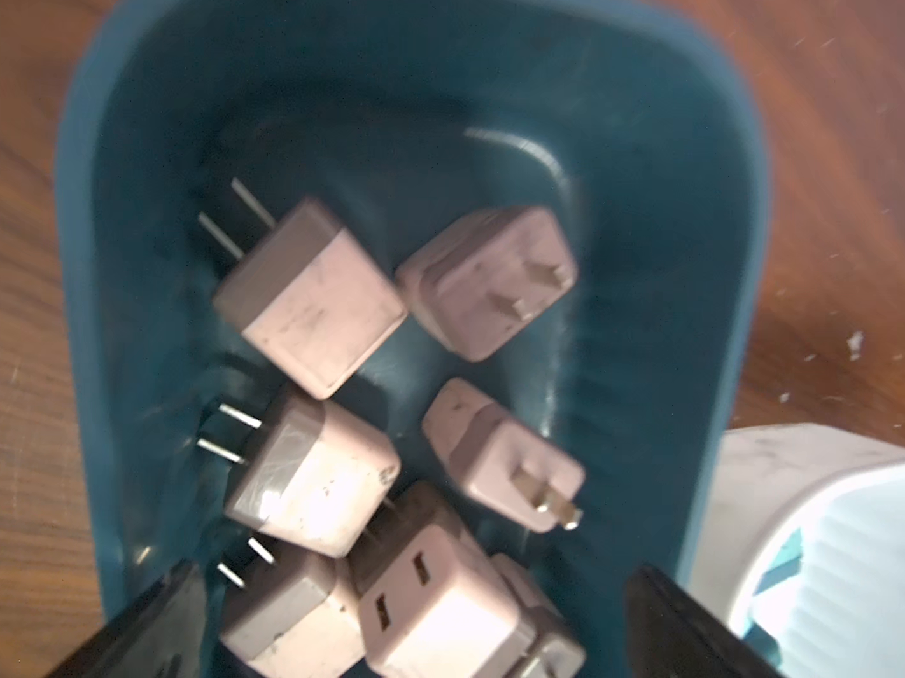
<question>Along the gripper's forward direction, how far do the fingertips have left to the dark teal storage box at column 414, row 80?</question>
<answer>approximately 8.0 cm</answer>
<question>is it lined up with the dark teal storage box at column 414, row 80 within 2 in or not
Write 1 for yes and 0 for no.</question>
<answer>0</answer>
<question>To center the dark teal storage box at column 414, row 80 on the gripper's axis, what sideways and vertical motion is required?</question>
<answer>right: 0.2 cm; up: 8.7 cm</answer>
